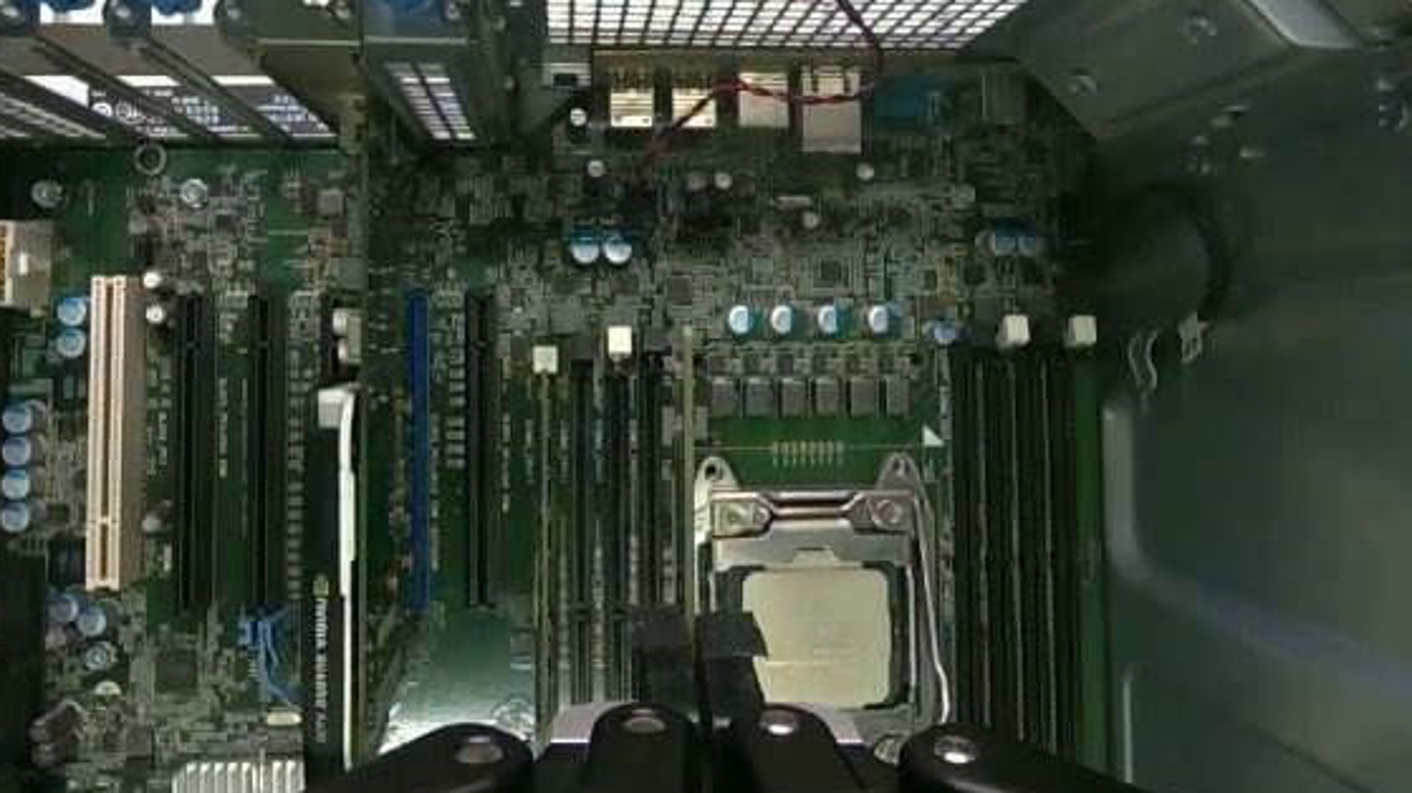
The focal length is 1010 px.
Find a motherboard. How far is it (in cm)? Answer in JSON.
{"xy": [387, 420], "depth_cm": 24.2}
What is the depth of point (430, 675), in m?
0.286
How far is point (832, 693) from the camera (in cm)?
28.6
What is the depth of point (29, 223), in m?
0.278
